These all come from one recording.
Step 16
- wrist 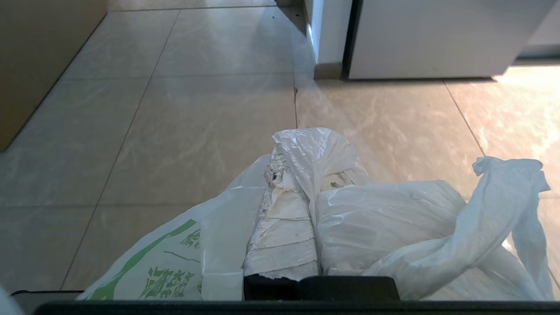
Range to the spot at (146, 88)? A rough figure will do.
about 115 centimetres
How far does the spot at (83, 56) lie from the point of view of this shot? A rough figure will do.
about 130 centimetres
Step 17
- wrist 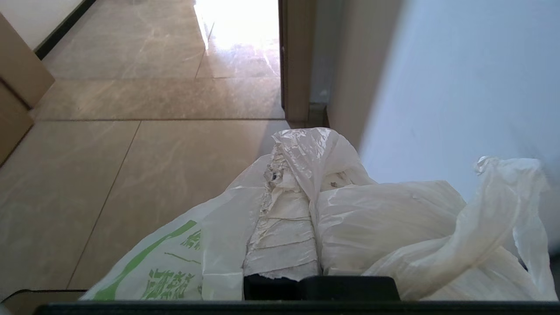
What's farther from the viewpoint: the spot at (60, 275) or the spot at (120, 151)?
the spot at (120, 151)
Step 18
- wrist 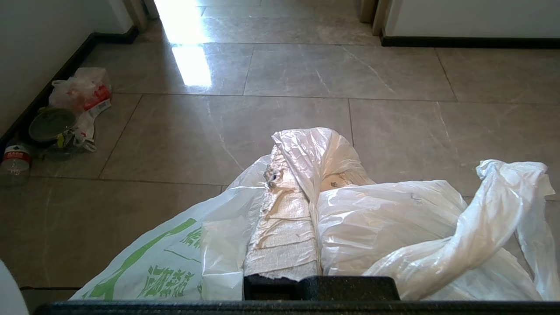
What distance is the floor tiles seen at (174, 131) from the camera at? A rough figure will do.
about 100 centimetres
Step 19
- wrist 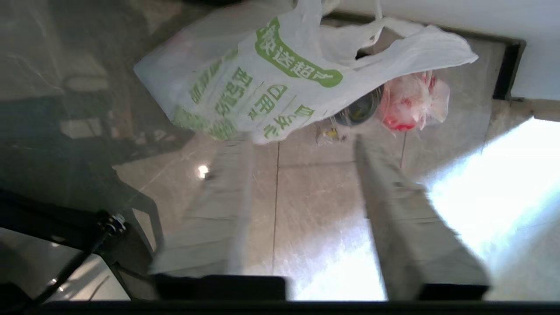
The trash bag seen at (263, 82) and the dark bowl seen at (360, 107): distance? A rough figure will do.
about 43 centimetres
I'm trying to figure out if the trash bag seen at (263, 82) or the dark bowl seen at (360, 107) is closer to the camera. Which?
the trash bag
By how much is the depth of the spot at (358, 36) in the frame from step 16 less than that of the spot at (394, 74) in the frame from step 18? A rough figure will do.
18 centimetres
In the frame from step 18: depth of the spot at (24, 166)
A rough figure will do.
about 89 centimetres
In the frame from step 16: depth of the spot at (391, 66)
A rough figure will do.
about 107 centimetres
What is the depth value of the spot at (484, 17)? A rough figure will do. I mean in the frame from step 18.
about 116 centimetres
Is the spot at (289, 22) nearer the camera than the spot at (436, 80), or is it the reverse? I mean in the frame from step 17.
the spot at (436, 80)
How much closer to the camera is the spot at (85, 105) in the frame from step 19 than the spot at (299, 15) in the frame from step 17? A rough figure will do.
19 centimetres
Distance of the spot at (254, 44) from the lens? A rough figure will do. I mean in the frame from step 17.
about 134 centimetres
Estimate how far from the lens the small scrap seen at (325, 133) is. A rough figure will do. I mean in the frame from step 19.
about 74 centimetres
